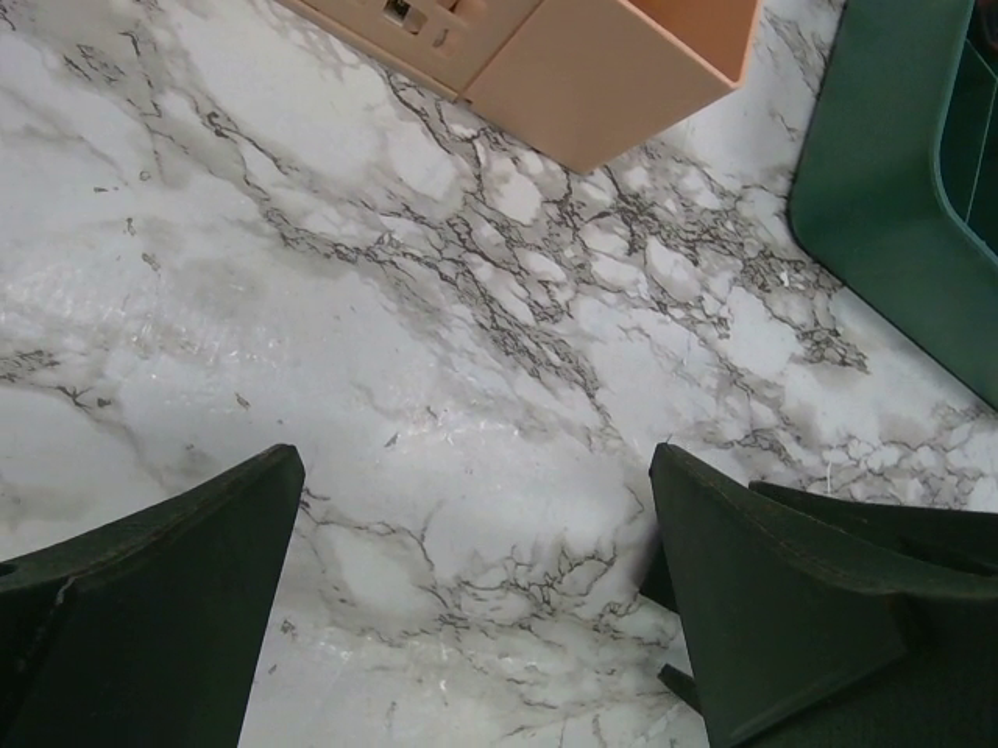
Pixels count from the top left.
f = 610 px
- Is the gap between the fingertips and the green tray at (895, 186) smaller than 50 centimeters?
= Yes
